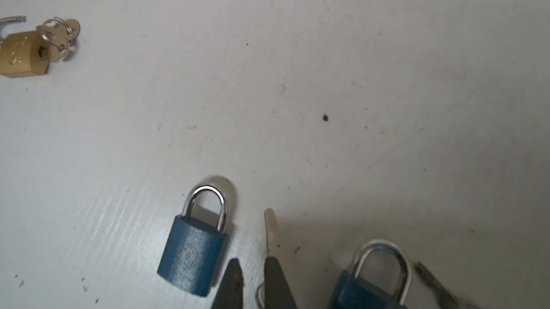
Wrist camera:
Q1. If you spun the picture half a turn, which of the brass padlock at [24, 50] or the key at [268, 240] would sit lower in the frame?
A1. the brass padlock

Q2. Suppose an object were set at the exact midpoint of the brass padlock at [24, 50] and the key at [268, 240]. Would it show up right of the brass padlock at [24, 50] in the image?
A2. yes

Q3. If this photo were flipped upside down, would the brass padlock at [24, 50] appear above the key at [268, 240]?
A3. no

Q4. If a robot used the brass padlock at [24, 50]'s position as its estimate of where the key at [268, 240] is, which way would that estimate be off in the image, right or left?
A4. left

